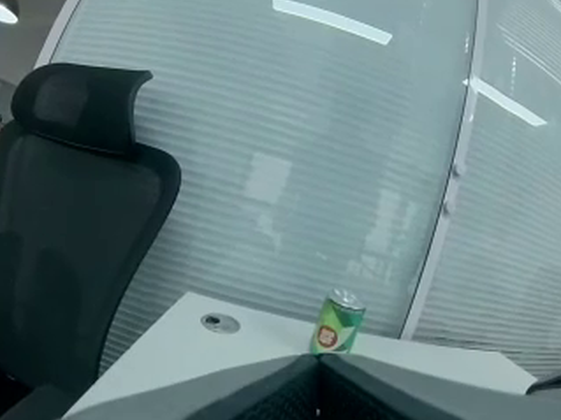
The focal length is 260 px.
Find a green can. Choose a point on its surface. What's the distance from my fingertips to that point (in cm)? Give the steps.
Where the fingertips would meet: at (339, 353), depth ≈ 11.0 cm
Green can: at (336, 322), depth ≈ 37.7 cm
Forward = object depth − fingertip depth = 37.7 − 11.0 = 26.7 cm
Right of the fingertips ≈ 1.5 cm
Down from the fingertips ≈ 8.1 cm
Total distance = √(forward² + right² + down²) = √(26.7² + 1.5² + 8.1²) = 27.9 cm
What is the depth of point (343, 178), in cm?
58.1
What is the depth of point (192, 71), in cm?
51.0
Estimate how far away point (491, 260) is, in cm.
65.4
